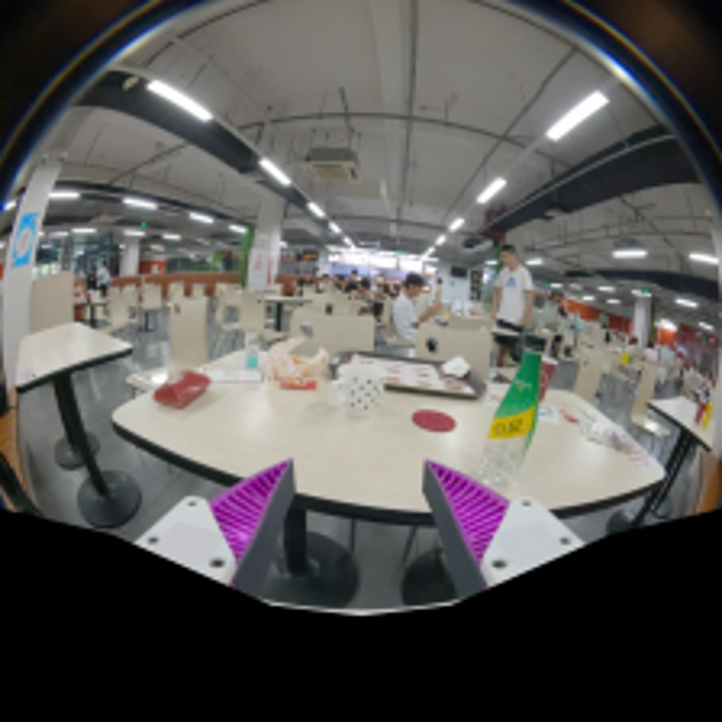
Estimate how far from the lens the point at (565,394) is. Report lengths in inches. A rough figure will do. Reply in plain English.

In camera coordinates, the point at (565,394) has a depth of 31 in.

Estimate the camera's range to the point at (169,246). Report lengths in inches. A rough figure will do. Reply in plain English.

From the lens, the point at (169,246) is about 249 in away.

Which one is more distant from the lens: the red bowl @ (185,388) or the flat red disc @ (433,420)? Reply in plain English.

Of the pair the red bowl @ (185,388) and the flat red disc @ (433,420), the one farther out is the flat red disc.

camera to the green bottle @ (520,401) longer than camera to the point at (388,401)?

no

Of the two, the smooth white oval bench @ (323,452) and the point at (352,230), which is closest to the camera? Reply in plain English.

In the comparison between the smooth white oval bench @ (323,452) and the point at (352,230), the closer to the camera is the smooth white oval bench @ (323,452).

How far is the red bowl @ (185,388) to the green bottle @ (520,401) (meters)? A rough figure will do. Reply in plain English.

The direct distance between the red bowl @ (185,388) and the green bottle @ (520,401) works out to 0.54 m.

